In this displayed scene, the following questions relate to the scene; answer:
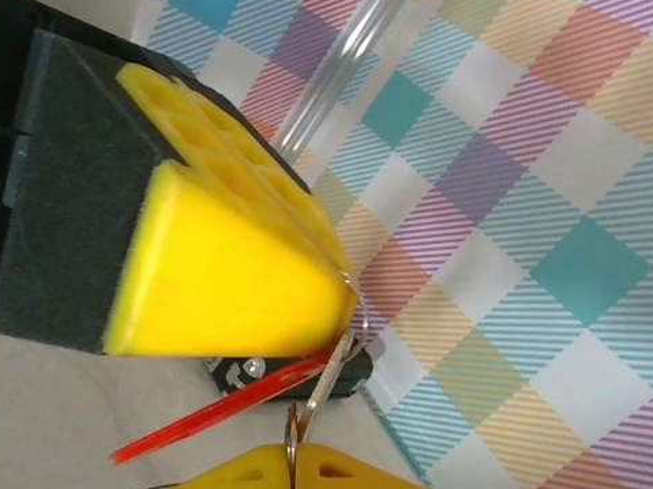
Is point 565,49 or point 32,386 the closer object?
point 32,386

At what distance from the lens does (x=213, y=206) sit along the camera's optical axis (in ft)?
0.27

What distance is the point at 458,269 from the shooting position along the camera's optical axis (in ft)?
2.27

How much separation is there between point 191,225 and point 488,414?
0.63 meters

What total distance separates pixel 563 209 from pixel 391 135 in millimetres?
269

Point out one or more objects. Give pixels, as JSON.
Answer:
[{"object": "keyring", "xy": [209, 424]}, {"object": "keys", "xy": [325, 383]}]

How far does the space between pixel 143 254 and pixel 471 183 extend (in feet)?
2.17

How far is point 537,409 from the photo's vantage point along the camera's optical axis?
602 millimetres

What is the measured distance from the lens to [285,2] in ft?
2.46

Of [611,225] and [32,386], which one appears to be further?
[611,225]

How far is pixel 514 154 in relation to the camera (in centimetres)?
67.4

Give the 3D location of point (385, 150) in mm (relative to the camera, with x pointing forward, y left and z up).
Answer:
(799, -84, 136)

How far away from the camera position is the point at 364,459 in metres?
0.60

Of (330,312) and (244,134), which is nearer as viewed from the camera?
(330,312)

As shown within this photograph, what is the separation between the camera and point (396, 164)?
2.565 feet

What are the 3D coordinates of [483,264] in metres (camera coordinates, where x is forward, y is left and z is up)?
(0.673, -0.191, -0.026)

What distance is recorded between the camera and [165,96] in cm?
10.4

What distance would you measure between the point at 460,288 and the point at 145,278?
2.092 feet
